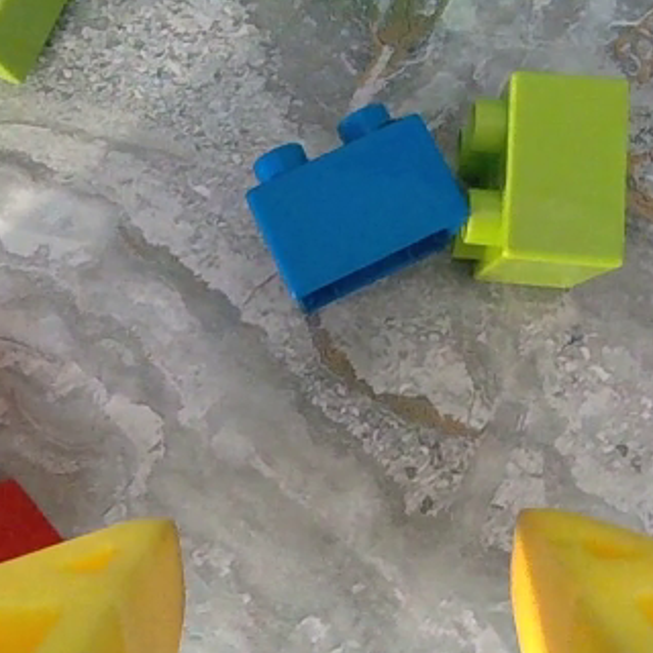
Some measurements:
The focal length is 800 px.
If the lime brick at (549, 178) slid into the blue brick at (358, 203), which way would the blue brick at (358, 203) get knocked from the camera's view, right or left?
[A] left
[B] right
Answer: [A] left
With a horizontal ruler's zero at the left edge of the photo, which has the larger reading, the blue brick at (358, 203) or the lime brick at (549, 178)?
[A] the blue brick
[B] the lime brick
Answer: [B] the lime brick
